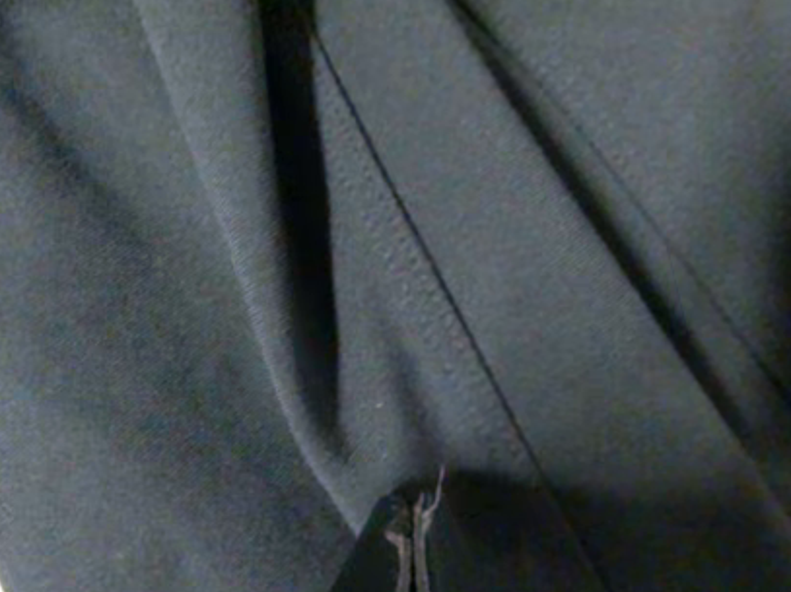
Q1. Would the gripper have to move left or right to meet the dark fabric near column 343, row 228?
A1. Left.

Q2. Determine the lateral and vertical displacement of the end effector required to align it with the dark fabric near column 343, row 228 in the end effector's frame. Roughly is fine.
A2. Move the gripper 1 centimetre left and 4 centimetres up.

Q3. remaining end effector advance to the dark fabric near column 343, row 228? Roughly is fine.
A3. Roughly 4 centimetres ahead of the tips.

